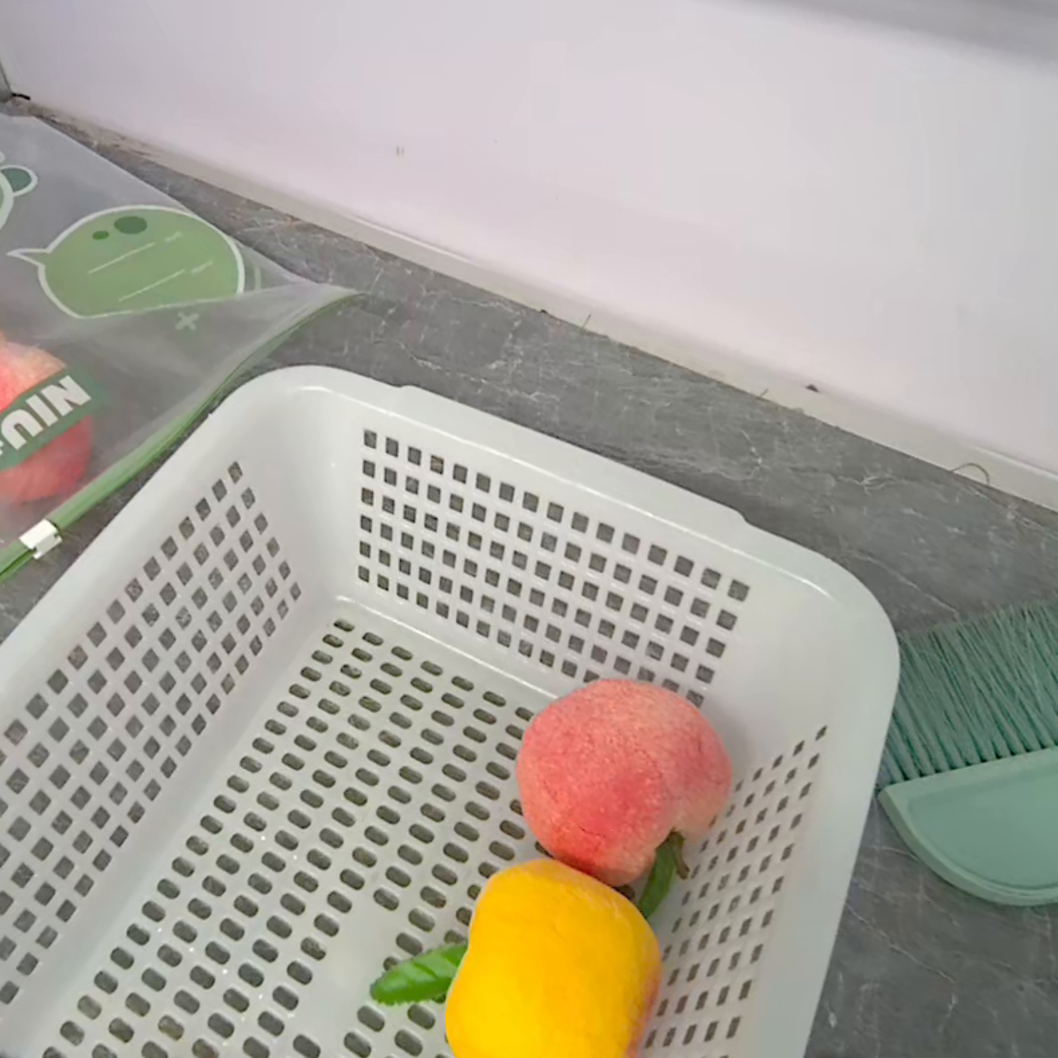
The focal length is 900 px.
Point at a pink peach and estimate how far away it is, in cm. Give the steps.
Location: (621, 772)
Edges: (536, 838), (700, 712)
Size in pixels = √((700 − 536)² + (838 − 712)²) = 207 px
Actual size ≈ 7.2 cm
Distance from the camera = focal length × actual size ÷ size in pixels = 900 × 7.2 ÷ 207 = 31.3 cm
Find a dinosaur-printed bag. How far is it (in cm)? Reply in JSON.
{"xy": [149, 270], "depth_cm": 52.4}
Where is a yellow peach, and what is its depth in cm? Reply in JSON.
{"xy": [550, 989], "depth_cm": 27.3}
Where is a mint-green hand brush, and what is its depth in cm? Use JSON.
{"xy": [1037, 803], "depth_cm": 36.4}
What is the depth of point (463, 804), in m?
0.377
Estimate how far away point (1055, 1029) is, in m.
0.325
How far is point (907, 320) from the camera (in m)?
0.454
